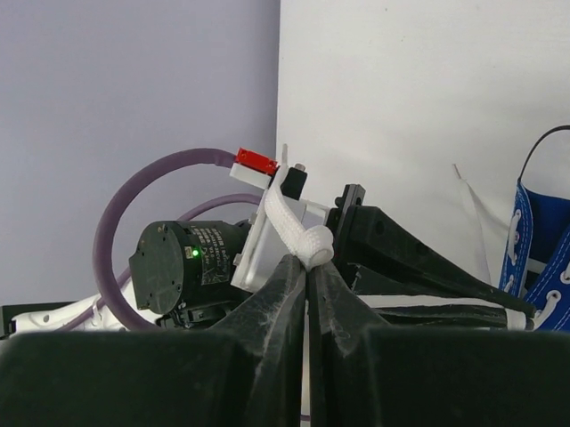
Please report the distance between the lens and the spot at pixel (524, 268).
roughly 26.3 centimetres
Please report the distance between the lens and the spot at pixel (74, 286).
roughly 76.3 centimetres
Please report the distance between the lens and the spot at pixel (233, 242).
roughly 24.3 centimetres
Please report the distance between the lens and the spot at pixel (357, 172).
roughly 53.0 centimetres
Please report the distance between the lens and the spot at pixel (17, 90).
roughly 61.3 centimetres
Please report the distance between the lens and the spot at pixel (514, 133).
roughly 31.2 centimetres
